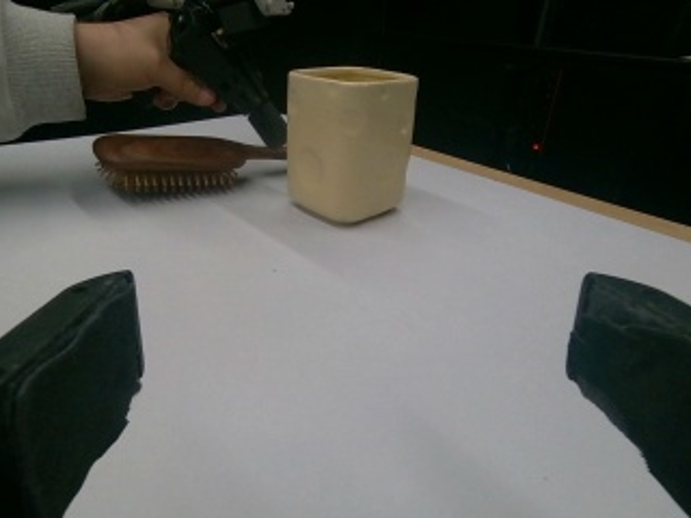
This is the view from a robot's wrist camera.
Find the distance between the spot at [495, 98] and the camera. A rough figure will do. Approximately 158 centimetres
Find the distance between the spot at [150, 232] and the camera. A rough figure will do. Approximately 35 centimetres
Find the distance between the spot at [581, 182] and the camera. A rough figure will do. Approximately 176 centimetres
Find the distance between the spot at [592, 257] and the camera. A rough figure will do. Approximately 36 centimetres
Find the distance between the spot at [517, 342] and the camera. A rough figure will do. Approximately 26 centimetres
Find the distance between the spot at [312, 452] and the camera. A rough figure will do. Approximately 19 centimetres
